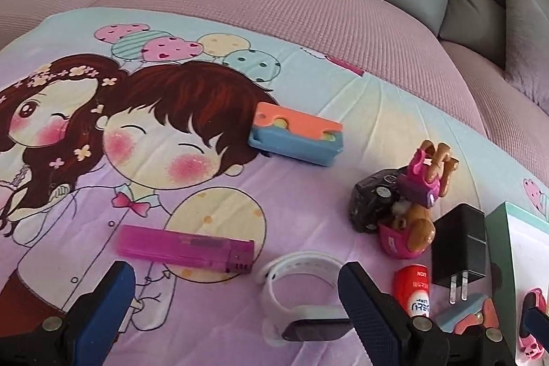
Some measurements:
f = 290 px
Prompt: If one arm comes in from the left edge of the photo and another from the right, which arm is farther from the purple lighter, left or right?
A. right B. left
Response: A. right

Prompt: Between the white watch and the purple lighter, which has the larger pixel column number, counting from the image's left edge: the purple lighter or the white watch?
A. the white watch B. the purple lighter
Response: A. the white watch

